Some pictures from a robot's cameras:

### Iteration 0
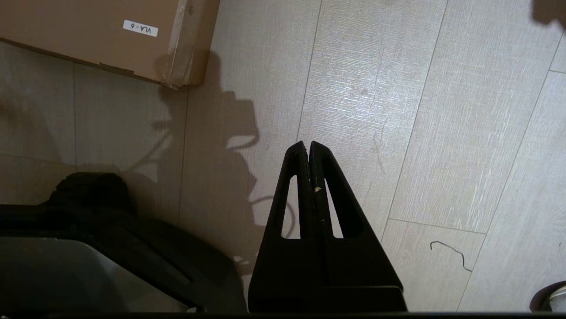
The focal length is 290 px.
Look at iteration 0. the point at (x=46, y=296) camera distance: 0.312 m

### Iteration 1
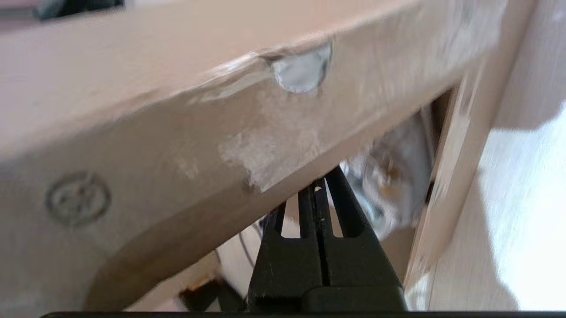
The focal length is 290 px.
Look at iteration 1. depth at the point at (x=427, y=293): 0.398 m
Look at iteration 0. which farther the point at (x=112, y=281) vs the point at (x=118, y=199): The point at (x=118, y=199)

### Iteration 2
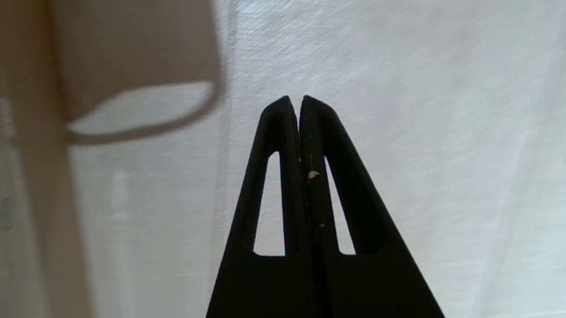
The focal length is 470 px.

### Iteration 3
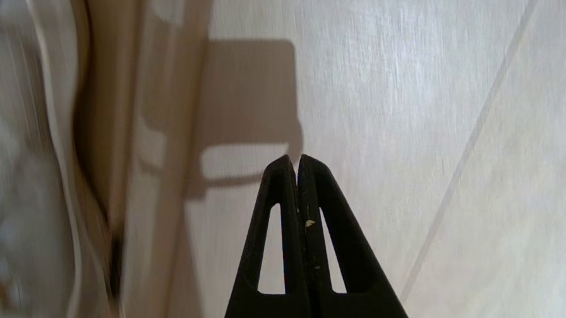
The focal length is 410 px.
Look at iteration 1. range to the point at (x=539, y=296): 0.292 m
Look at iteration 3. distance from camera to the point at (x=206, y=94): 0.177 m
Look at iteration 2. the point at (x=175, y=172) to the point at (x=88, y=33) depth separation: 0.042 m
